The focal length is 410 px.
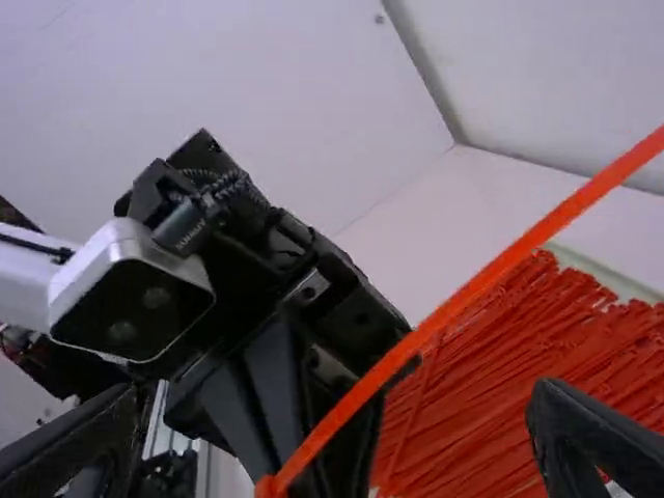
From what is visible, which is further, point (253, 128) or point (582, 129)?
point (253, 128)

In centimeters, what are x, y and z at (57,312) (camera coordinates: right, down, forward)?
(-8.6, 1.8, 12.6)

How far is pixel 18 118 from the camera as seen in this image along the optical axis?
69.7 centimetres

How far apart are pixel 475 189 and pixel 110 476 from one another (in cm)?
72.7

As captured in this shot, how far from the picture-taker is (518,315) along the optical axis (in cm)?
45.6

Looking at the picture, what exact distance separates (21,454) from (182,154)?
0.541ft

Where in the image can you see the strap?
[498, 265]

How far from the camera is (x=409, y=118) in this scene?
0.860 meters

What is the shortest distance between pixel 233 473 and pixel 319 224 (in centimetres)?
51.5

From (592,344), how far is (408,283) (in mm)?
286

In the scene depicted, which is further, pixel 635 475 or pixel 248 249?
pixel 248 249

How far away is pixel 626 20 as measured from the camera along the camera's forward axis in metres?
0.413

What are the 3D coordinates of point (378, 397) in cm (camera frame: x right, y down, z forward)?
(1.8, 5.8, 16.3)

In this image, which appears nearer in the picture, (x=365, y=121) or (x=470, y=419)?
(x=470, y=419)

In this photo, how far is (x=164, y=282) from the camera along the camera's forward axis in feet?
0.429

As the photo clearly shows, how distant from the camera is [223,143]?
79.0cm

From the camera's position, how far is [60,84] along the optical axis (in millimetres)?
693

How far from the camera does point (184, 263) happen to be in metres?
0.138
